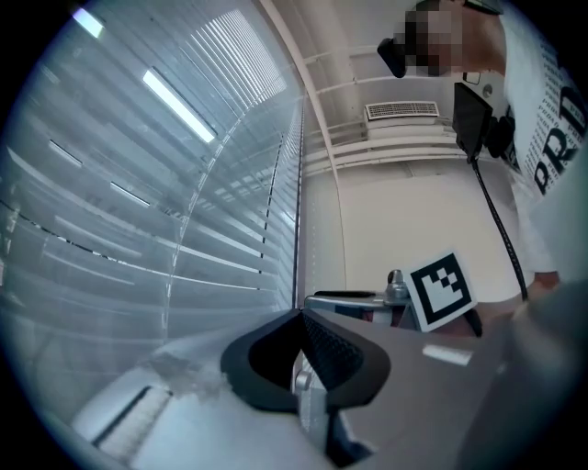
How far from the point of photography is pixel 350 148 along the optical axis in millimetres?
1404

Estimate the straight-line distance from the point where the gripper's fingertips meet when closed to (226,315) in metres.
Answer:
0.088

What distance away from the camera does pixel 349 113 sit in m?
1.416

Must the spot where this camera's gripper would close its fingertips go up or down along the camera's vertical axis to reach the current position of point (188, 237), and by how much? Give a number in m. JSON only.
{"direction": "up", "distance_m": 0.054}

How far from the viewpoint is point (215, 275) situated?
0.122 metres

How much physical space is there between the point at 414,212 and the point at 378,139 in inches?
37.48

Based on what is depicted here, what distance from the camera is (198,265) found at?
0.112m

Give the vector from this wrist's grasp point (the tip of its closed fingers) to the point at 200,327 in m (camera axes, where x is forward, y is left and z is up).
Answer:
(-0.007, 0.102, -0.033)

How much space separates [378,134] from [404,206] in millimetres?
921

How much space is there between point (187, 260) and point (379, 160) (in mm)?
1972

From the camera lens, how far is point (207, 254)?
0.118m

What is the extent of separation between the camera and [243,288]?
14.1 cm

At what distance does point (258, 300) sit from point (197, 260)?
8.7 cm

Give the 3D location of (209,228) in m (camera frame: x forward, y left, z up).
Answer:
(0.125, 0.088, 0.009)

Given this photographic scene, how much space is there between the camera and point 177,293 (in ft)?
0.259

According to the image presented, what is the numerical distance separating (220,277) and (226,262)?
17 mm

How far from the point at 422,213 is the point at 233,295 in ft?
6.418

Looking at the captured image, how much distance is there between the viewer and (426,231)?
4.016 feet

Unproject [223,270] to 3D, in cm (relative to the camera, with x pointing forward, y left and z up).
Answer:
(12.9, 7.6, -3.3)

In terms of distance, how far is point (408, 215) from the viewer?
136.2 centimetres

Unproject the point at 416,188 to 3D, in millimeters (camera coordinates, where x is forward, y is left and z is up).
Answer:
(1407, -1527, 633)
